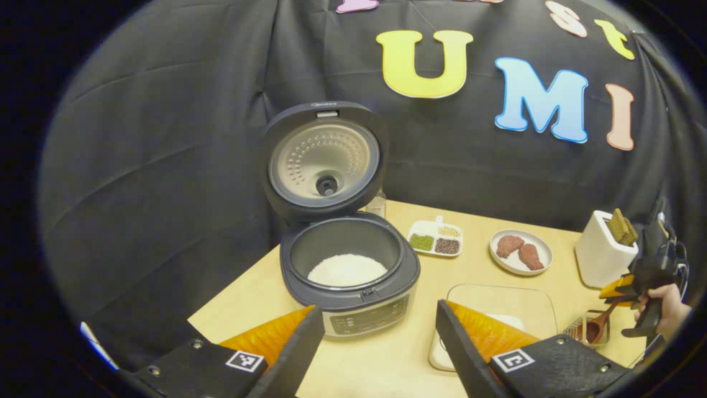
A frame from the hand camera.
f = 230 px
**Question:** What is the distance between the camera and pixel <510, 291>? No need to be exact.
**Answer:** 18 inches

**Question:** What is the distance between the camera and pixel <313, 188>? No need to be exact.
**Answer:** 19 inches

**Question:** What is the distance between the camera and the table located at <386, 371>? No need to be exact.
**Answer:** 12 inches

**Question:** What is the distance between the camera and the cooker located at <349, 256>? No need to be exact.
**Answer:** 21 inches

**Question:** What is the distance between the camera and pixel <206, 170>? No need to be exact.
**Answer:** 32 inches

